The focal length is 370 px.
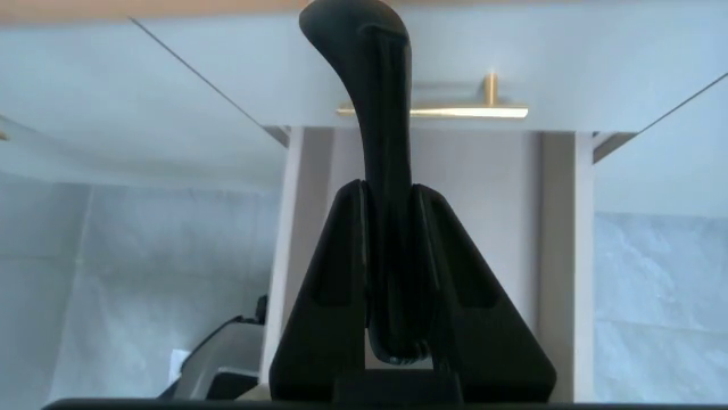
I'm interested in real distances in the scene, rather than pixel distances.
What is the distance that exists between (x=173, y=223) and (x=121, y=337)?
35.9cm

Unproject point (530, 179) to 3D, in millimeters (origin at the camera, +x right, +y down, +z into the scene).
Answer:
(238, -34, 524)

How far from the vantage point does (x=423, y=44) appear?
0.25 meters

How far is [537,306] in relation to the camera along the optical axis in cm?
50.0

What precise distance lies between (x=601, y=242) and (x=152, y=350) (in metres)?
1.18

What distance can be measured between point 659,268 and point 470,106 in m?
0.77

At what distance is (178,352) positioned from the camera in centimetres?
100.9

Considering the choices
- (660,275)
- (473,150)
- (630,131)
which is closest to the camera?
(630,131)

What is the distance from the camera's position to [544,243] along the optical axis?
49.5 centimetres

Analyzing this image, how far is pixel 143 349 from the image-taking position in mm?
1030

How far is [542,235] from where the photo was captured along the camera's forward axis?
50.4cm

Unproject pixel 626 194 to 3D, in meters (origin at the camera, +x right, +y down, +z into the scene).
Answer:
(0.478, -0.017, 0.669)

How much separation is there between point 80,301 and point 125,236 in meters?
0.24

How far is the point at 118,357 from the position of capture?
41.09 inches

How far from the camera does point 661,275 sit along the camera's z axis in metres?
0.81

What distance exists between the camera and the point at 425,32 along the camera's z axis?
23.5cm

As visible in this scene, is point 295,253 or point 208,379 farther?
point 208,379

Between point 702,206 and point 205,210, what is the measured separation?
114.4 cm

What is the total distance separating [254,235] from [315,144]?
0.53 metres

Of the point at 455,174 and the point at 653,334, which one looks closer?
the point at 455,174

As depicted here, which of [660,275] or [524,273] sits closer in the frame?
[524,273]

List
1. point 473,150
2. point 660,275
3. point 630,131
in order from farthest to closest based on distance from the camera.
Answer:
point 660,275, point 473,150, point 630,131

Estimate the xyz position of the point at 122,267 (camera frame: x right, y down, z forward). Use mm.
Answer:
(-691, 182, 1063)
